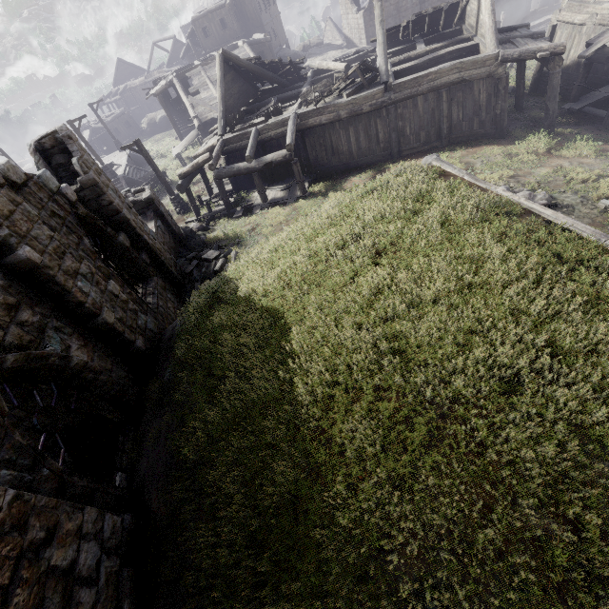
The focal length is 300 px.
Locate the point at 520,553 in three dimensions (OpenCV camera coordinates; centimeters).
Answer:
(162, 187, 229)

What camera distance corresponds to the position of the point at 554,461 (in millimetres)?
2537

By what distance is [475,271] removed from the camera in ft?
12.7

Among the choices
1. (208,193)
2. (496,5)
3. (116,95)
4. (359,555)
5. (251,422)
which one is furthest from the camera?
(116,95)

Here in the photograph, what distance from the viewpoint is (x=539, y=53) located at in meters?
12.5

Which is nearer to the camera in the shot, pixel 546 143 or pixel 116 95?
pixel 546 143

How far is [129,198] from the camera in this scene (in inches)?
556

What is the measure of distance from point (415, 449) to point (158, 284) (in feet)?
32.7

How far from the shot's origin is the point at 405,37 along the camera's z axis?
1950 centimetres

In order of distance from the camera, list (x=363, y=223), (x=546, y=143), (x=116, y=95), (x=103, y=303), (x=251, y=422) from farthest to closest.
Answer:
(x=116, y=95), (x=546, y=143), (x=103, y=303), (x=363, y=223), (x=251, y=422)

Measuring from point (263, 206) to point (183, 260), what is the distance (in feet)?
18.4

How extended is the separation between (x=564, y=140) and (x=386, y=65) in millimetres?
8981

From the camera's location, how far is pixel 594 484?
7.91 feet

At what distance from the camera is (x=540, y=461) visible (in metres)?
2.61

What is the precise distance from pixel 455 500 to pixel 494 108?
17544mm

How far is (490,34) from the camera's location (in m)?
13.2

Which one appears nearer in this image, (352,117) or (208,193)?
(352,117)

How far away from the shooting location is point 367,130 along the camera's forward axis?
1573cm

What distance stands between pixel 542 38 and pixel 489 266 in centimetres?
1722

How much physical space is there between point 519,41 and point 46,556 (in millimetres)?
21604

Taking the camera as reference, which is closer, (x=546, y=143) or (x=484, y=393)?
(x=484, y=393)

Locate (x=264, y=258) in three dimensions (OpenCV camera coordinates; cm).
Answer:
(-83, -94, 623)

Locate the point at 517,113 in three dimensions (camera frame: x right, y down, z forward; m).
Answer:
(12.04, -10.80, 17.23)
